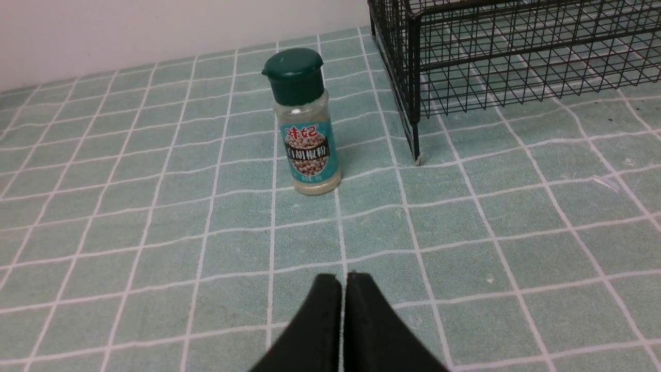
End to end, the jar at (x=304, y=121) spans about 10.4 cm.
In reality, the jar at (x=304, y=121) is 3.4 cm wide.
